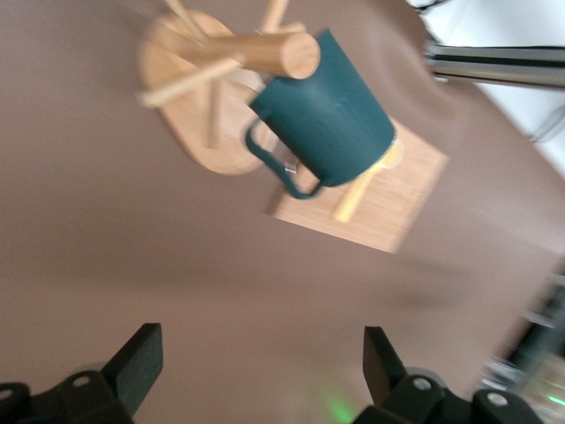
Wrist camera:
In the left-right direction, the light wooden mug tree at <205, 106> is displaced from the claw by 0.10 m to the left.
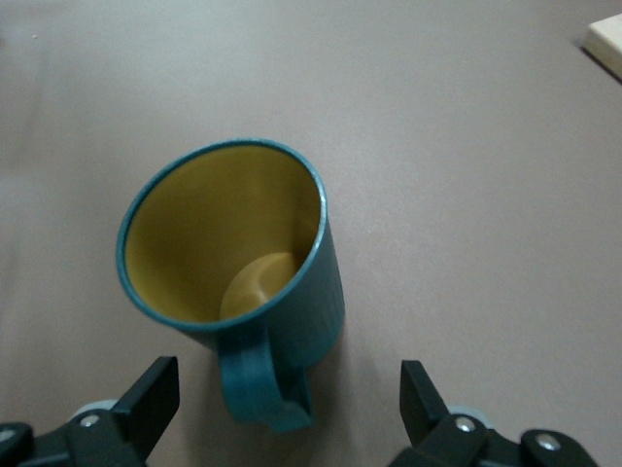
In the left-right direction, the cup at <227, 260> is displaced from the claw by 0.04 m to the left.
